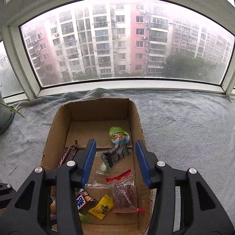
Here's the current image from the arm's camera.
Prompt: Depth reading at the towel located at x=186, y=135?
Response: approximately 242 mm

Prompt: Depth reading at pixel x=164, y=40?
Response: approximately 261 mm

Prompt: Depth reading at the blurred grey packet located at x=116, y=153?
Response: approximately 208 mm

Prompt: Depth reading at the box located at x=94, y=110?
Response: approximately 259 mm

Prompt: Depth reading at pixel x=43, y=139?
Response: approximately 248 mm

